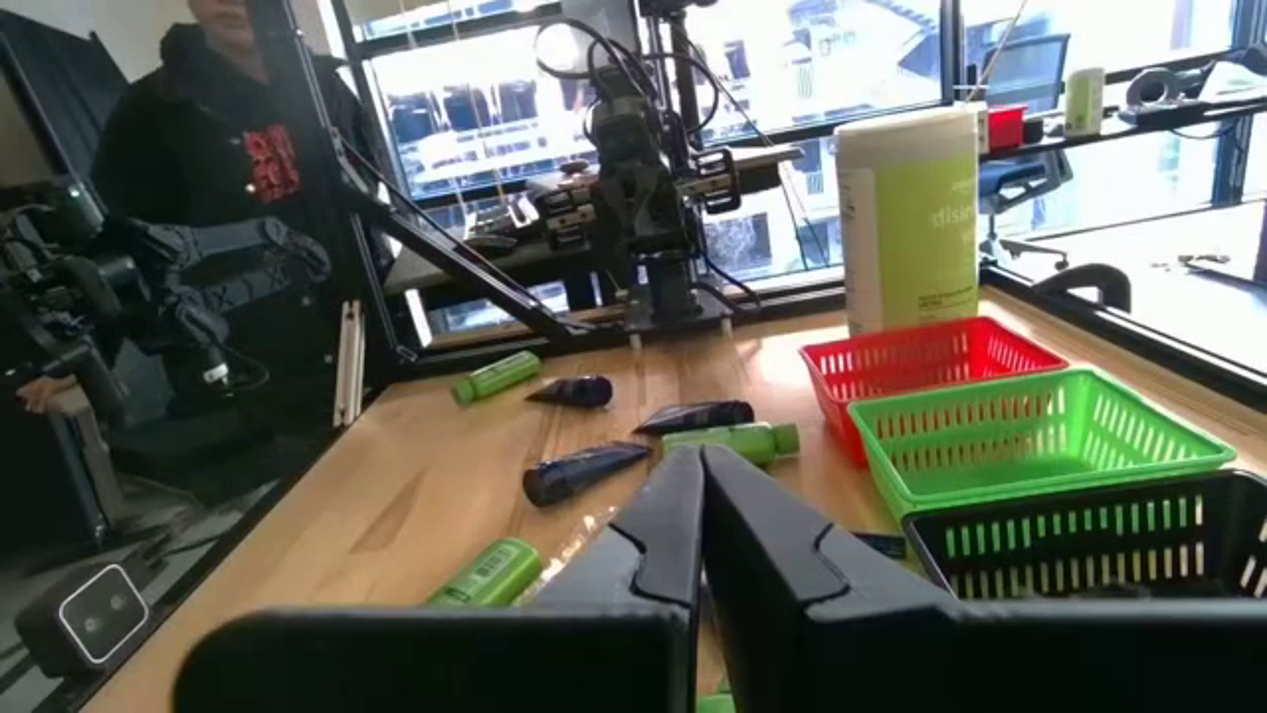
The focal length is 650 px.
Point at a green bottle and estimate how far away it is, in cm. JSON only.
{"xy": [763, 442], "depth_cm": 45.0}
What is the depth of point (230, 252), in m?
0.841
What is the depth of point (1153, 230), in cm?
341.8
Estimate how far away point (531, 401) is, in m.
0.645
